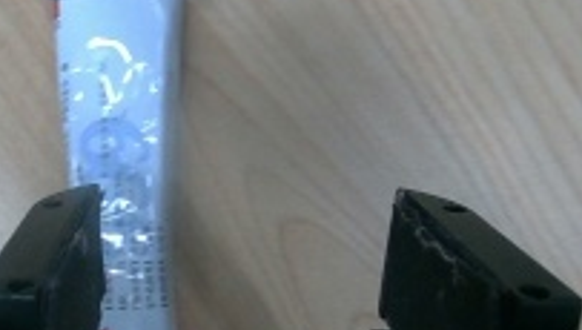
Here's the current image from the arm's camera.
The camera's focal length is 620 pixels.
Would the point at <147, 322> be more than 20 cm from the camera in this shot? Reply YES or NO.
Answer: NO
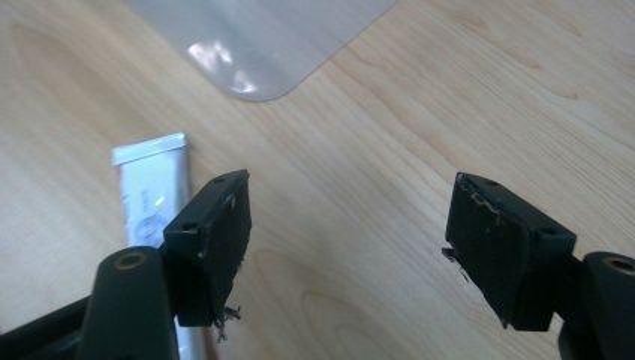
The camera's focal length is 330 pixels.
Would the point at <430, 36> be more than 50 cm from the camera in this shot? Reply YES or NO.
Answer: NO
